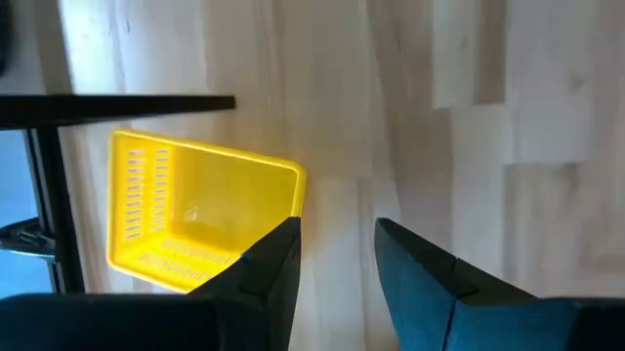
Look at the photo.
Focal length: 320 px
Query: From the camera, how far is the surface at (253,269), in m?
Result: The depth of the surface at (253,269) is 0.068 metres.
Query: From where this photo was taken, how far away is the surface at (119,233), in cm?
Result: Measured from the camera, the surface at (119,233) is 25.2 centimetres away.
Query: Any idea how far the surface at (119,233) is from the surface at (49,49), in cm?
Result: The distance of the surface at (119,233) from the surface at (49,49) is about 20.4 centimetres.
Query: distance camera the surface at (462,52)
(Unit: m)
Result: Looking through the camera, the surface at (462,52) is about 0.207 metres away.
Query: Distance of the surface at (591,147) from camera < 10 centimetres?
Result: No
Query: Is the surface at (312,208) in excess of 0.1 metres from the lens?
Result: Yes
